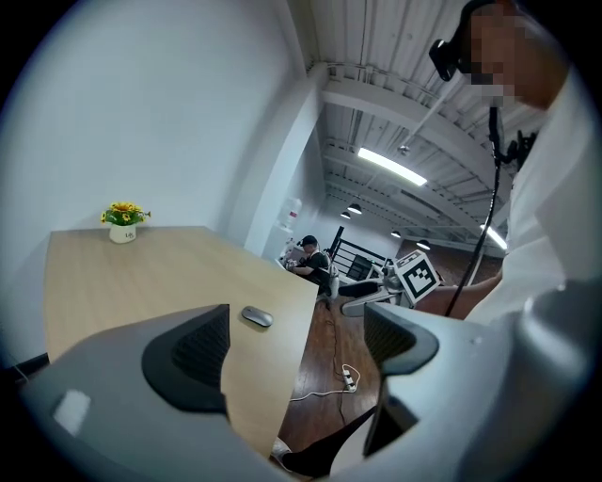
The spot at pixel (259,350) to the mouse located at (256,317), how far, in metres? 0.11 metres
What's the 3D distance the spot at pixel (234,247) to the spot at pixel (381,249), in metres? 4.35 metres
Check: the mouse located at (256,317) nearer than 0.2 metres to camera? nope
